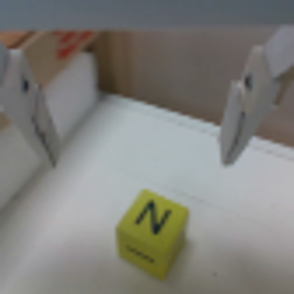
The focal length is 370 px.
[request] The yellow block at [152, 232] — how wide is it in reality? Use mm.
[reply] 35
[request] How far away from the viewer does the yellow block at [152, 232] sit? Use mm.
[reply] 217
